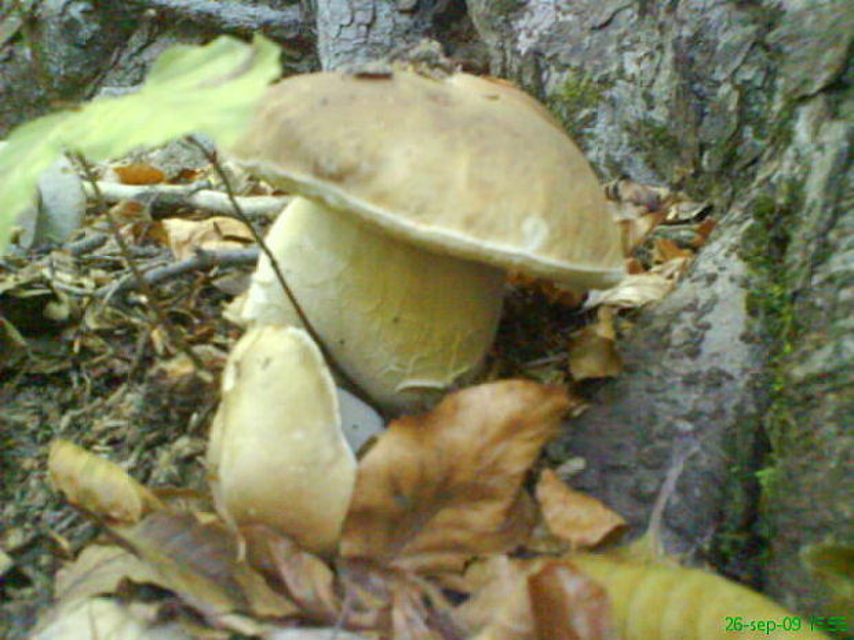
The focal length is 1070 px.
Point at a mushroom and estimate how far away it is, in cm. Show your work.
Pixel: (419, 219)
Edges: (281, 216), (617, 230)
Apparent size = √((617 - 281)² + (230 - 216)²) = 336 px
Physical size ≈ 9.1 cm
Distance from the camera = focal length · physical size / apparent size = 1070 · 9.1 / 336 = 29.0 cm
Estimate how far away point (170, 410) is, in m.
0.334
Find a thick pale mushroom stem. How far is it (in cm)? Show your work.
Pixel: (379, 303)
Edges: (269, 245), (484, 355)
Apparent size = √((484 - 269)² + (355 - 245)²) = 242 px
Physical size ≈ 7.3 cm
Distance from the camera = focal length · physical size / apparent size = 1070 · 7.3 / 242 = 32.3 cm
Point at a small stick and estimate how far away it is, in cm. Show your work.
Pixel: (281, 277)
Edges: (190, 136), (369, 403)
Apparent size = √((369 - 190)² + (403 - 136)²) = 321 px
Physical size ≈ 9.9 cm
Distance from the camera = focal length · physical size / apparent size = 1070 · 9.9 / 321 = 33.0 cm
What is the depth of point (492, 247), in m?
0.271
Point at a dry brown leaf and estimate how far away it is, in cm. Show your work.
Pixel: (452, 476)
Edges: (347, 556), (559, 388)
Apparent size = √((559 - 347)² + (556 - 388)²) = 270 px
Physical size ≈ 7.4 cm
Distance from the camera = focal length · physical size / apparent size = 1070 · 7.4 / 270 = 29.3 cm
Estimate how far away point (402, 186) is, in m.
0.268
